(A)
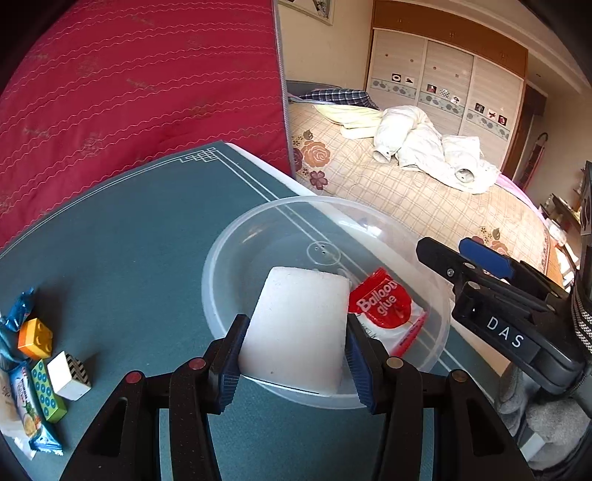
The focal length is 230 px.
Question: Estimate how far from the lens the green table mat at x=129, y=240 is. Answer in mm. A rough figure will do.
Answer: 233

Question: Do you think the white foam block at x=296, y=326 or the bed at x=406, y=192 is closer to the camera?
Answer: white foam block

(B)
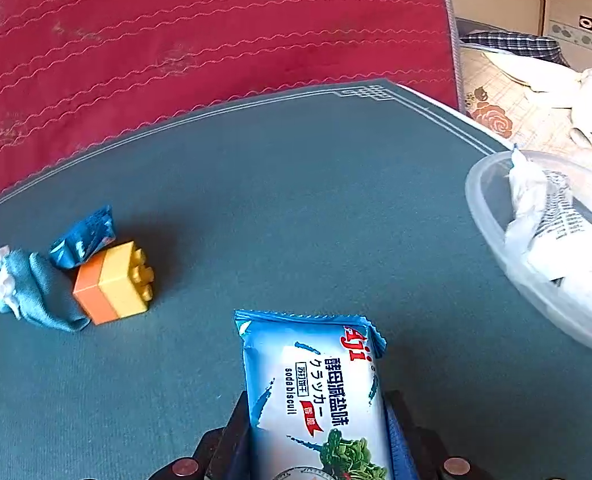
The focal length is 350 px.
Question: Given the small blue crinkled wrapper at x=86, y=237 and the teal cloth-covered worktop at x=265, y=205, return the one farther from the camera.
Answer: teal cloth-covered worktop

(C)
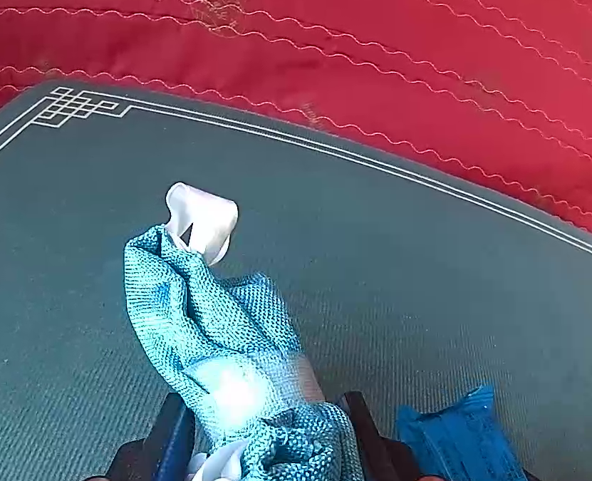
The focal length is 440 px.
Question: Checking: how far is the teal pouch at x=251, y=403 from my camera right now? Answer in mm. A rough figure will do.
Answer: 97

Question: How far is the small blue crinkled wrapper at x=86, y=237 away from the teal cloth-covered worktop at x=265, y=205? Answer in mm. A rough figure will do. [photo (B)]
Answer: 135

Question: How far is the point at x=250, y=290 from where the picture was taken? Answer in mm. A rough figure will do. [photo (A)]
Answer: 209

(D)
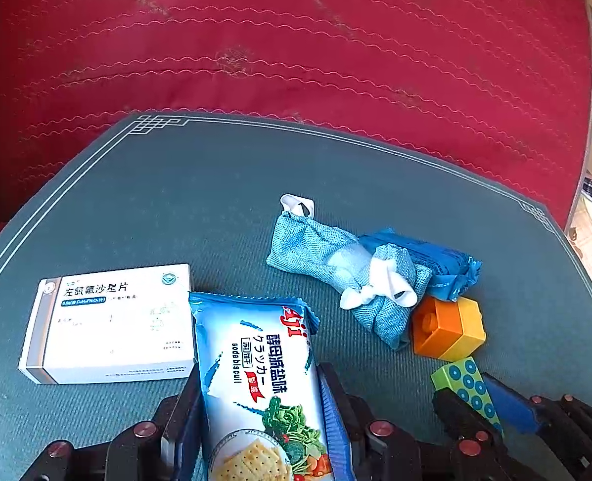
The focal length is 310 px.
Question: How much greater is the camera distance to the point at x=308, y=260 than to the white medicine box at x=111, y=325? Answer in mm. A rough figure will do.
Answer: 59

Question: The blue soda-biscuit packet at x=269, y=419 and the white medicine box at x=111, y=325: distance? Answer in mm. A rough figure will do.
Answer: 97

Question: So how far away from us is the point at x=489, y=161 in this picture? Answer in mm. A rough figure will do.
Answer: 559

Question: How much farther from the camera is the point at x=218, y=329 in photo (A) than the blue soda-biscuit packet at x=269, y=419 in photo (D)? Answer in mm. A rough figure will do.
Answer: 57

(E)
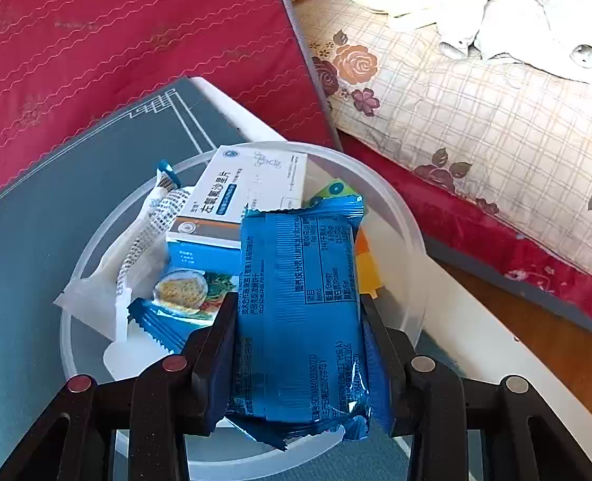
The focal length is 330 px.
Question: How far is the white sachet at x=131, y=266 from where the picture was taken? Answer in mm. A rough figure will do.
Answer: 169

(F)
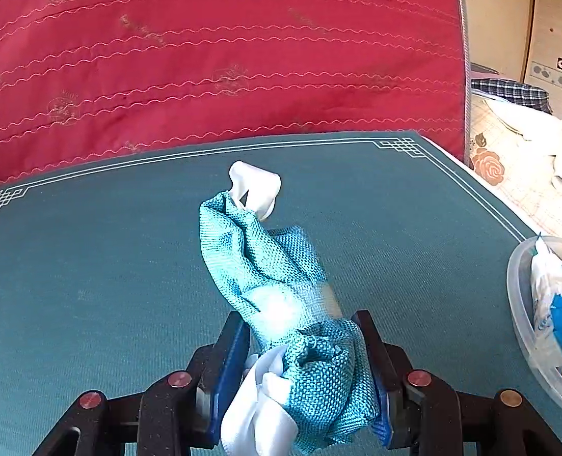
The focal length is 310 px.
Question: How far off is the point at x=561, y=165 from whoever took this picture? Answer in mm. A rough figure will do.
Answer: 686

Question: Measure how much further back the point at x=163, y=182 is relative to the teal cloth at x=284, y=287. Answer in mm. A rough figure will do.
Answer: 261

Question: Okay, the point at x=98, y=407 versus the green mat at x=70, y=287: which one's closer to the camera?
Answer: point at x=98, y=407

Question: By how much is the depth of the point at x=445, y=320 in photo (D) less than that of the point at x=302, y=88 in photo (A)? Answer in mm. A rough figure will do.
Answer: 1273

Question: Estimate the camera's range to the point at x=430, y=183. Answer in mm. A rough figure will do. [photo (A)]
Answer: 766

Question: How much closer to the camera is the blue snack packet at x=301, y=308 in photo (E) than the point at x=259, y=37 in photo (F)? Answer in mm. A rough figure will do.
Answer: 399

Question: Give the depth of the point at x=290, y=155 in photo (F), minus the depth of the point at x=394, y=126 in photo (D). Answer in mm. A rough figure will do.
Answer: -102

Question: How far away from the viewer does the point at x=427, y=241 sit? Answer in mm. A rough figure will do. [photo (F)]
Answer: 291

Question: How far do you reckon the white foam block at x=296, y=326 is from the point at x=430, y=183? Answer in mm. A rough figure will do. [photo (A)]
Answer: 917

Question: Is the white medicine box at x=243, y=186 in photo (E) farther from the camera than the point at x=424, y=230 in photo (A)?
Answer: no

